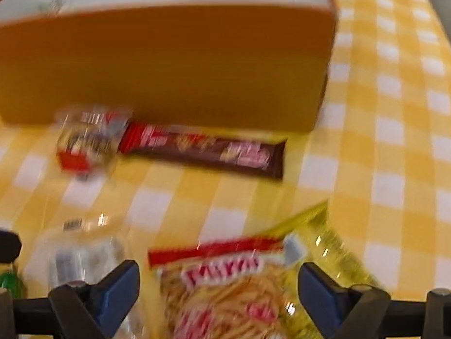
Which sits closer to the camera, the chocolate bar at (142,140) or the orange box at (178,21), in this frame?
Pretty sure it's the orange box.
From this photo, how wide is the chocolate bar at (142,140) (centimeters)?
Roughly 2.4 centimeters.
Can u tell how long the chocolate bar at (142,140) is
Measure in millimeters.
125 millimeters end to end.
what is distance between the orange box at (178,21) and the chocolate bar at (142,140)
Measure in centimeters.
Just about 9.8 centimeters.
